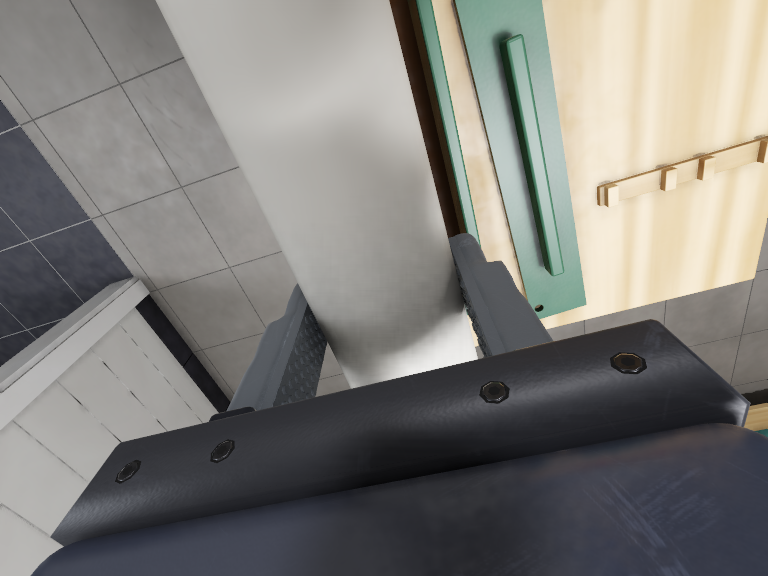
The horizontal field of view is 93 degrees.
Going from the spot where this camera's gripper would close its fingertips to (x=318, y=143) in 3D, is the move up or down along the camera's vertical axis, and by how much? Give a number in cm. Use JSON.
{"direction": "up", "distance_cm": 3.0}

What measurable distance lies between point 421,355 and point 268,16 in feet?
0.323

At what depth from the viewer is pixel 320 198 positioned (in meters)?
0.093

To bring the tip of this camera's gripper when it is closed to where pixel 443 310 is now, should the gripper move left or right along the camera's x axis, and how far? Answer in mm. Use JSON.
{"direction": "right", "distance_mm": 18}

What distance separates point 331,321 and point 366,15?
0.271ft

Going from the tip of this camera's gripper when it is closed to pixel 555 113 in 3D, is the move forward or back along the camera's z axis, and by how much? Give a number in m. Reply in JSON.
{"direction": "forward", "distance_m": 0.161}

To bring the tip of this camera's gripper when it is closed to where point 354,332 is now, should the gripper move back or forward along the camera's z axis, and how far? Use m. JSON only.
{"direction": "back", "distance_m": 0.039}

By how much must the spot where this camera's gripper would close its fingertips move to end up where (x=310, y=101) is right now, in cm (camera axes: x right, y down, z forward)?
(-1.8, -3.8, -7.4)

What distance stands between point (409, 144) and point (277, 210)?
4.1 cm

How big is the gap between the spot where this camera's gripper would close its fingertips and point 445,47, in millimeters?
247

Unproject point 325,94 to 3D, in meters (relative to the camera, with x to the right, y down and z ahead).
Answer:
(-0.013, -0.044, 0.082)

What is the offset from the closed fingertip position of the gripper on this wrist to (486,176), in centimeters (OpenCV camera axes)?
(9.8, -10.4, 19.6)

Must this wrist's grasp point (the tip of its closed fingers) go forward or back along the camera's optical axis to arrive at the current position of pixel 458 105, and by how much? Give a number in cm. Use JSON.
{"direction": "forward", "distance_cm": 16.5}

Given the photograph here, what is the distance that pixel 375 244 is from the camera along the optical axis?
0.330 feet

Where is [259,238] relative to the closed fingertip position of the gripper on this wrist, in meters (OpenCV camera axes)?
(-0.428, -0.165, 1.083)

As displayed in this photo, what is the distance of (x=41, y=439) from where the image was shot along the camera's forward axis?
900mm

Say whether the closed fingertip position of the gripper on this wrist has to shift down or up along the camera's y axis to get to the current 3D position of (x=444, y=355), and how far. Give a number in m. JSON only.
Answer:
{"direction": "down", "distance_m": 0.028}

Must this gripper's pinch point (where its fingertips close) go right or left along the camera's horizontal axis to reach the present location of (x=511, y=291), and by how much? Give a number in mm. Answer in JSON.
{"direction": "right", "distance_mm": 35}

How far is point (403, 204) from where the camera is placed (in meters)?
0.100

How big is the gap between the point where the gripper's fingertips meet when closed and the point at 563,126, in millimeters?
278
